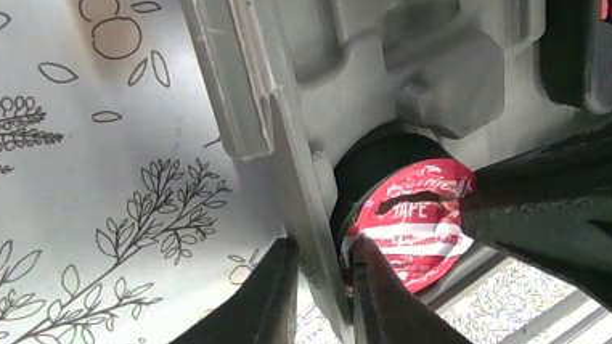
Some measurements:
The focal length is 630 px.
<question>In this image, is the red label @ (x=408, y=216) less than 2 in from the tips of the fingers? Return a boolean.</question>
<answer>True</answer>
